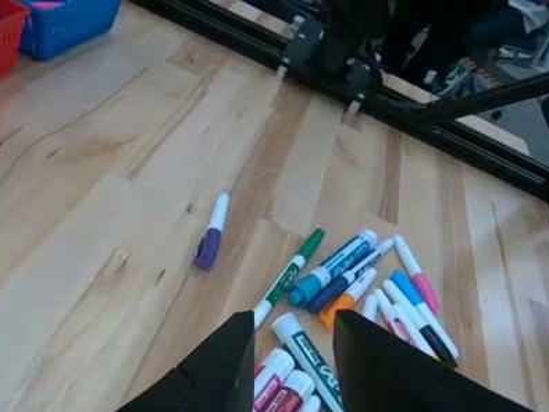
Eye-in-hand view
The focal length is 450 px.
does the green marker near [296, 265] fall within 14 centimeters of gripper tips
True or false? false
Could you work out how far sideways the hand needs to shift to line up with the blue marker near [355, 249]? right by 7.3 centimeters
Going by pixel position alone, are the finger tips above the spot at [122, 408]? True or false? true
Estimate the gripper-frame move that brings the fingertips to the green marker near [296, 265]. right by 2.0 centimeters, down by 7.6 centimeters and forward by 24.0 centimeters
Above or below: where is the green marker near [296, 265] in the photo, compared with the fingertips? above
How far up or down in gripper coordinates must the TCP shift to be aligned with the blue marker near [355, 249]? down by 7.3 centimeters
